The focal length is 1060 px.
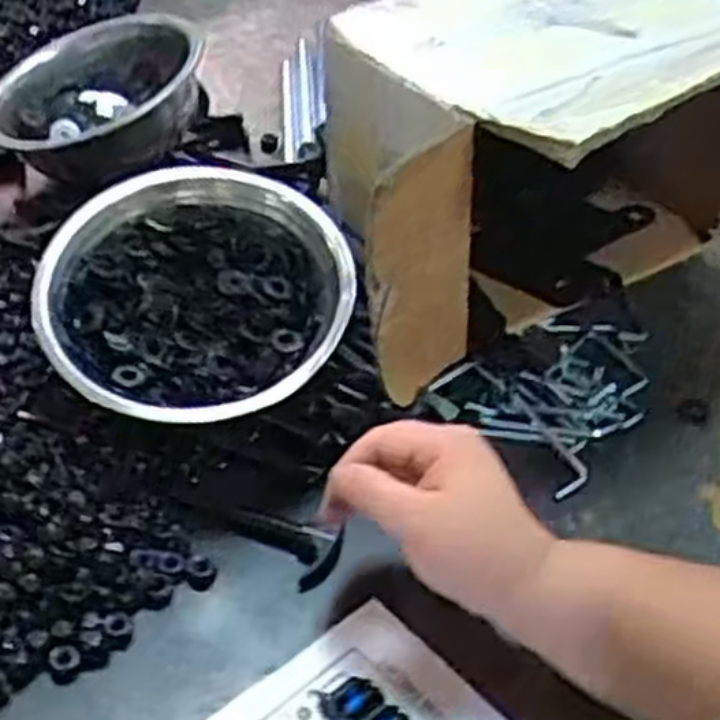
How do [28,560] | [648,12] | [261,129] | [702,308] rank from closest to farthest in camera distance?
[28,560]
[648,12]
[702,308]
[261,129]

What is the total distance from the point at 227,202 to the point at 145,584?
0.851 ft

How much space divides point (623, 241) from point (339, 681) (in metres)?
0.415

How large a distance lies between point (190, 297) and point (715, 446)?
0.350 m

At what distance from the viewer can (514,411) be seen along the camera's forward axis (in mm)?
695

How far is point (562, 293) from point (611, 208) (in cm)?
11.7

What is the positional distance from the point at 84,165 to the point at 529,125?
38.7cm

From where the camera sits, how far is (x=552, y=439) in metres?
0.680

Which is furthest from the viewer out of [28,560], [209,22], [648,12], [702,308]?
[209,22]

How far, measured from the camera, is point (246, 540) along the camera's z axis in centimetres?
61.2

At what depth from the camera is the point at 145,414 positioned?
0.591m

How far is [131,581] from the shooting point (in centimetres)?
57.8

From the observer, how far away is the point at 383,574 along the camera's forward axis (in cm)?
59.1

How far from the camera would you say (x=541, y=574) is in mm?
491

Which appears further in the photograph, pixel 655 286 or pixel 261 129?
pixel 261 129

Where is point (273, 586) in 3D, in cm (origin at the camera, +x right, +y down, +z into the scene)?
(-4.9, 12.9, 59.3)

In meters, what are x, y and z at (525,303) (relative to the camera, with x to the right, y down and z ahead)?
(0.117, -0.039, 0.755)

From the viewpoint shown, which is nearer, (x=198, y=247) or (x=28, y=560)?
(x=28, y=560)

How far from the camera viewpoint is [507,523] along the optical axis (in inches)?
19.79

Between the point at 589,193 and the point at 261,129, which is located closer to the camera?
the point at 589,193

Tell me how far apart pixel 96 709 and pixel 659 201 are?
0.577 m

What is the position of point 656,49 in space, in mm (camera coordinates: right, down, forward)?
(179, -186, 654)

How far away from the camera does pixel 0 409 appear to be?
65.5 cm
